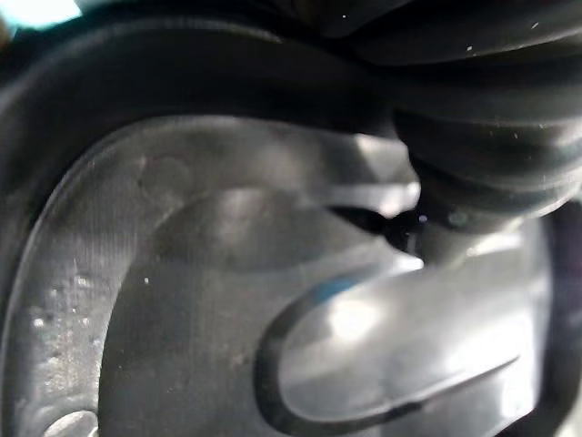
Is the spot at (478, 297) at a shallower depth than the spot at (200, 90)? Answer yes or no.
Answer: No
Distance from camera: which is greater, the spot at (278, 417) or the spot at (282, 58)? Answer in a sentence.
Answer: Checking the spot at (278, 417) against the spot at (282, 58), the farther from the camera turns out to be the spot at (278, 417).
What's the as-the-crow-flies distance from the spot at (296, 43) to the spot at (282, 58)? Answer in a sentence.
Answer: A straight line from the spot at (296, 43) to the spot at (282, 58) would be 0.005 m long.
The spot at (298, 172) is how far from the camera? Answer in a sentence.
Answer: Along the camera's viewing axis, the spot at (298, 172) is 0.088 m out.
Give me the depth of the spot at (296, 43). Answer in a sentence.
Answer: Looking through the camera, the spot at (296, 43) is about 0.063 m away.
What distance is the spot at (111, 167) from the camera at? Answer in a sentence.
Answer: The camera is separated from the spot at (111, 167) by 0.066 m.
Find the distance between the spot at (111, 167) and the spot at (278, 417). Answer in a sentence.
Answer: Measured in 3D, the distance from the spot at (111, 167) to the spot at (278, 417) is 0.098 m.
